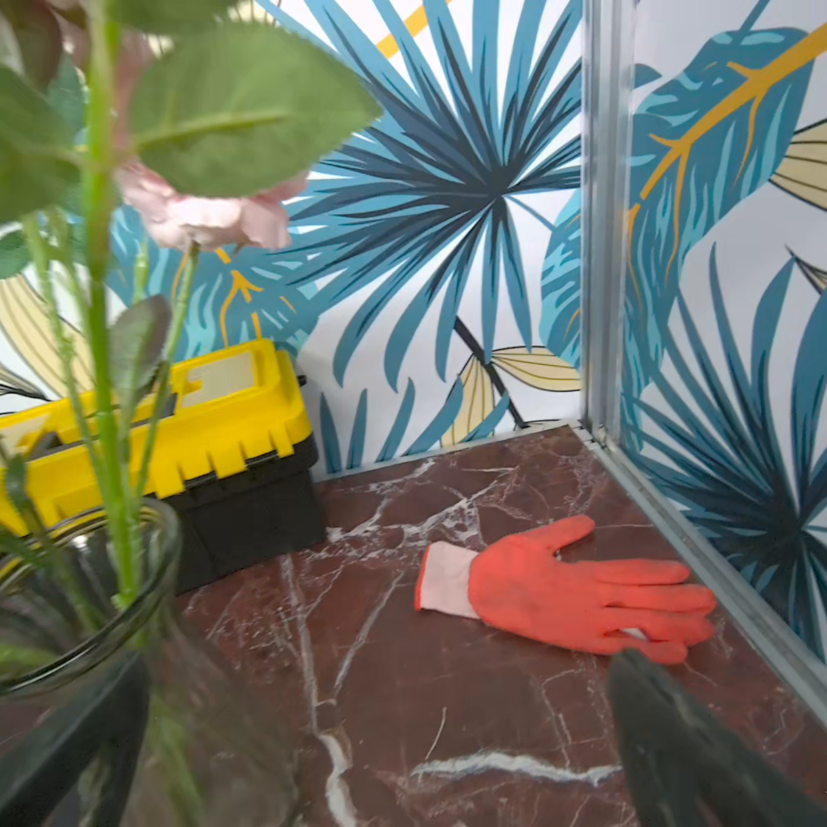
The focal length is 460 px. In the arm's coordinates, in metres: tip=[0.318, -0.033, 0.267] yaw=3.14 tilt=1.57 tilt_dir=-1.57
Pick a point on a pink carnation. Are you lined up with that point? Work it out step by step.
Pink carnation: pixel (186, 219)
Spot straight below the gripper: below the picture
Gap right in the picture: about -0.055 m
Gap up in the picture: about 0.119 m
Picture right, in the arm's axes = (cos(yaw), sin(yaw)) = (cos(3.14), sin(3.14)) = (-1.000, 0.002)
Picture up, in the arm's axes = (-sin(yaw), cos(yaw)) = (-0.002, -1.000)
Move = gap right * picture right + gap up * picture up = -0.055 * (-1.000, 0.002) + 0.119 * (-0.002, -1.000) = (0.055, -0.119) m
Target = tip + move = (0.318, -0.033) + (0.055, -0.119) = (0.373, -0.152) m
Length of the move = sqrt(0.055^2 + (-0.119)^2) = 0.131 m
Lined up (within 0.02 m)? 0.131 >= 0.02, so no
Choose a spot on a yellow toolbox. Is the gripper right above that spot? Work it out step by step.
Yellow toolbox: pixel (236, 449)
Spot straight below the gripper: below the picture
Gap right in the picture: about -0.147 m
Gap up in the picture: about 0.288 m
Picture right, in the arm's axes = (cos(yaw), sin(yaw)) = (cos(3.14), sin(3.14)) = (-1.000, 0.002)
Picture up, in the arm's axes = (-sin(yaw), cos(yaw)) = (-0.002, -1.000)
Move = gap right * picture right + gap up * picture up = -0.147 * (-1.000, 0.002) + 0.288 * (-0.002, -1.000) = (0.146, -0.288) m
Target = tip + move = (0.318, -0.033) + (0.146, -0.288) = (0.464, -0.321) m
Length of the move = sqrt(0.146^2 + (-0.288)^2) = 0.323 m
Lined up (within 0.02 m)? 0.323 >= 0.02, so no
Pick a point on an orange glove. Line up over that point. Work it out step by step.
Orange glove: pixel (608, 607)
Spot straight below the gripper: below the picture
Gap right in the picture: about 0.138 m
Gap up in the picture: about 0.200 m
Picture right, in the arm's axes = (cos(yaw), sin(yaw)) = (cos(3.14), sin(3.14)) = (-1.000, 0.002)
Picture up, in the arm's axes = (-sin(yaw), cos(yaw)) = (-0.002, -1.000)
Move = gap right * picture right + gap up * picture up = 0.138 * (-1.000, 0.002) + 0.200 * (-0.002, -1.000) = (-0.138, -0.200) m
Target = tip + move = (0.318, -0.033) + (-0.138, -0.200) = (0.180, -0.233) m
Length of the move = sqrt((-0.138)^2 + (-0.200)^2) = 0.243 m
Lined up before the move (within 0.02 m)? 0.243 >= 0.02, so no
